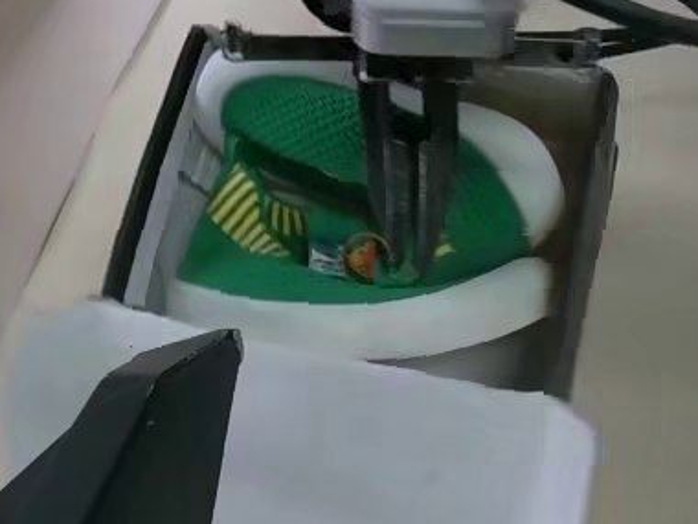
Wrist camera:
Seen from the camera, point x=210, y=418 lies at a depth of four inches.
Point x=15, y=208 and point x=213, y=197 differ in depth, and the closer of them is point x=213, y=197.
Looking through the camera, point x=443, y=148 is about ten inches away.
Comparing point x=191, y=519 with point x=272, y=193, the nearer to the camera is point x=191, y=519.
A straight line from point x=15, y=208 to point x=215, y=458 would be thirteen inches long.
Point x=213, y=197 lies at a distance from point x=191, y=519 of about ten inches.
